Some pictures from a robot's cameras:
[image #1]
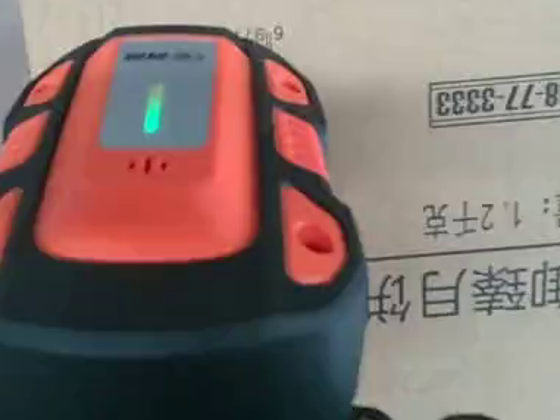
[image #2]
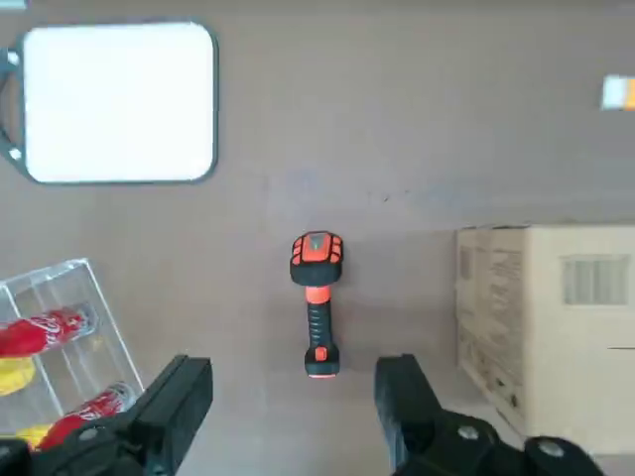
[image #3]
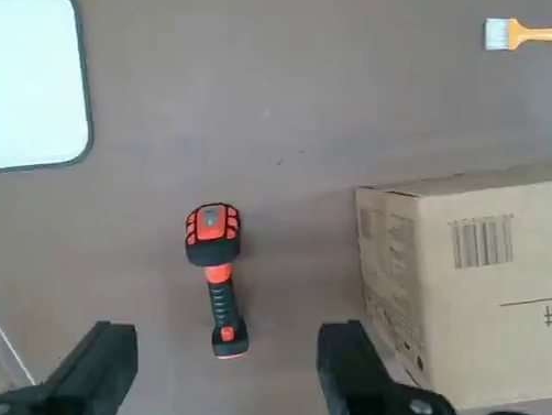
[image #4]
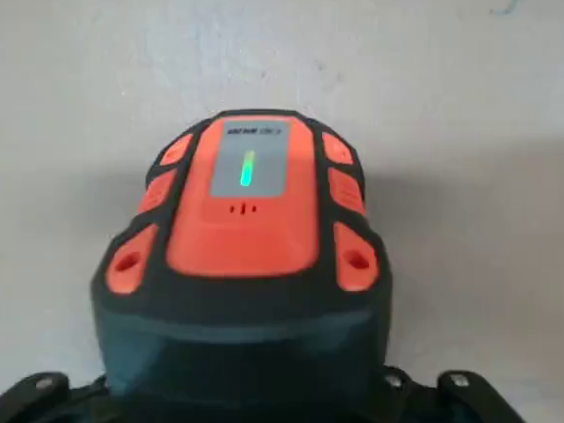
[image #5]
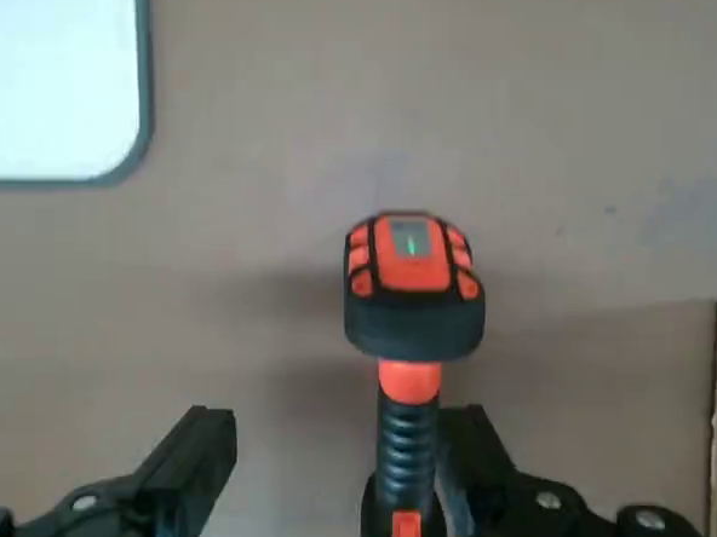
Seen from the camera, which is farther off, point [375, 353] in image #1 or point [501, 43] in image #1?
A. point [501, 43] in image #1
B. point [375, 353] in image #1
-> B
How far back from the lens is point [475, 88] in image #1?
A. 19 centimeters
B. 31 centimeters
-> A
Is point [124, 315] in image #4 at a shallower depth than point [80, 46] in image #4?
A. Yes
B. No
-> A
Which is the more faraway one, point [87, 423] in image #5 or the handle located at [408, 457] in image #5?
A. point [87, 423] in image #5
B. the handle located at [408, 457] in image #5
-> A
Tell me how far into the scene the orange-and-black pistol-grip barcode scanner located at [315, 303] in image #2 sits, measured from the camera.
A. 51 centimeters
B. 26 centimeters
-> A
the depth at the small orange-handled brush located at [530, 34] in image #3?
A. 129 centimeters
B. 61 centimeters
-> B
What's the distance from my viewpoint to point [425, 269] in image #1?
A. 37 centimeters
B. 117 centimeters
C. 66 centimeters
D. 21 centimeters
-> D
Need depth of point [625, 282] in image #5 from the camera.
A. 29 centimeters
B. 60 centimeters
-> A
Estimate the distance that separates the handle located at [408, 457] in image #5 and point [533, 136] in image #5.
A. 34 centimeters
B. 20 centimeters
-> B
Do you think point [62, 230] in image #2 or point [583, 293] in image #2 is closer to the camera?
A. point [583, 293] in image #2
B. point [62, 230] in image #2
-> A
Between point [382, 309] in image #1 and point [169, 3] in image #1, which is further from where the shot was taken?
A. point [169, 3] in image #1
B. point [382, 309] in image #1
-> B
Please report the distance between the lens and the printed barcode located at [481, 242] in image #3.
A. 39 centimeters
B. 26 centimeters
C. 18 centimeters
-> A
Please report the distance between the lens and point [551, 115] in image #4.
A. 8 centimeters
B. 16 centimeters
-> B
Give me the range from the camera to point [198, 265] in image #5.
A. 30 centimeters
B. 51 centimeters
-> A
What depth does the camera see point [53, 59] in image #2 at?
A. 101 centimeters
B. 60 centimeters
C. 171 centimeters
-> B
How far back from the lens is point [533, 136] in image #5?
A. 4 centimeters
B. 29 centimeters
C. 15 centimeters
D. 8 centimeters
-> B
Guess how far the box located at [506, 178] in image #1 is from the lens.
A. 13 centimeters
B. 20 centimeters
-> B
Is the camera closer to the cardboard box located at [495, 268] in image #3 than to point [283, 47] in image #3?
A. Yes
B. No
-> A
